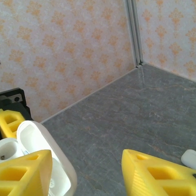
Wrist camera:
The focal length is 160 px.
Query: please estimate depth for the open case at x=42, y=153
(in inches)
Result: 3.2 inches
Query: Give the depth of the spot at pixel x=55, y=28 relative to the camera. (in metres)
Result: 0.628 metres
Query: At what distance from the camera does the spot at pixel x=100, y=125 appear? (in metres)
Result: 0.587 metres
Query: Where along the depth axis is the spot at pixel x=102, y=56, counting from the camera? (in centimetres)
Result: 79.0 centimetres
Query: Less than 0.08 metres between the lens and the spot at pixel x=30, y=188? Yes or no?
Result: Yes
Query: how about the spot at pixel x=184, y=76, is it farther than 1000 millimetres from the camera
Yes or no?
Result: No
